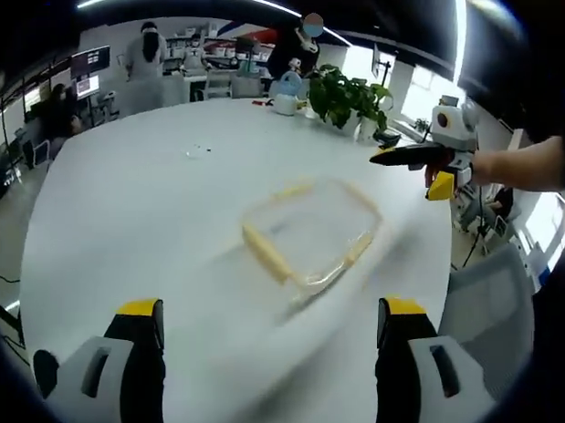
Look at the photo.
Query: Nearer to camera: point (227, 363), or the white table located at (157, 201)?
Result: point (227, 363)
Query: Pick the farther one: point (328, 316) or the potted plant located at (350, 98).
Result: potted plant located at (350, 98)
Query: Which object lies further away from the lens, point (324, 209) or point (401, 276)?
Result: point (324, 209)
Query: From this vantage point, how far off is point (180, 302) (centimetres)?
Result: 17.4
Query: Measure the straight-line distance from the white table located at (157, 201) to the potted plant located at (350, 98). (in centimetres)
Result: 69.0
